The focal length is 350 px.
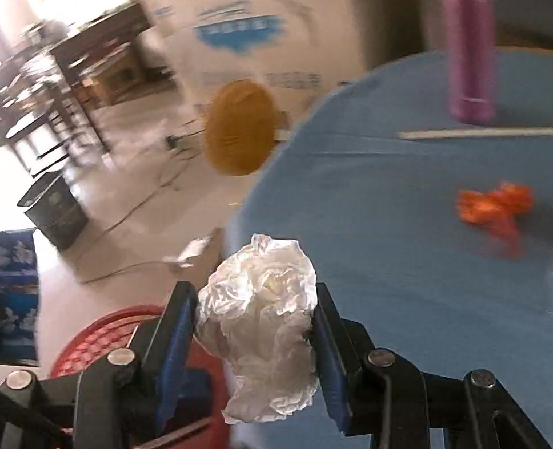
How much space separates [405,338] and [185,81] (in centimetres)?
166.4

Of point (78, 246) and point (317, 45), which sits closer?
point (317, 45)

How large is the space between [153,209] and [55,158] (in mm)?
1377

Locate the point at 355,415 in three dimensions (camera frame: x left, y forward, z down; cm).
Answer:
(-1.8, 6.8, 4.2)

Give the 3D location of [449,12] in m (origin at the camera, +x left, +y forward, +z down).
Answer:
(-0.209, 0.318, -0.240)

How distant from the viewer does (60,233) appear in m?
1.41

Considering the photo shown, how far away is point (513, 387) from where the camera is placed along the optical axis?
187mm

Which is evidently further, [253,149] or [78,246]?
[78,246]

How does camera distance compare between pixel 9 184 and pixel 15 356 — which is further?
pixel 9 184

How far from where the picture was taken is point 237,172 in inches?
48.07

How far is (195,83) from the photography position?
1.56 m

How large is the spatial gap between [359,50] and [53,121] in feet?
6.95

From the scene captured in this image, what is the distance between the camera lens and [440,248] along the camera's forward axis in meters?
0.29

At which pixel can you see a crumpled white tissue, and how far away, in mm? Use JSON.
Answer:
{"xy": [263, 320], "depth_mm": 99}

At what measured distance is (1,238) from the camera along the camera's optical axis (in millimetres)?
163

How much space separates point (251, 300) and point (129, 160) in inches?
80.07

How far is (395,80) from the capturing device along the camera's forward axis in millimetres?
523

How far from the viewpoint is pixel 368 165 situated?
390mm
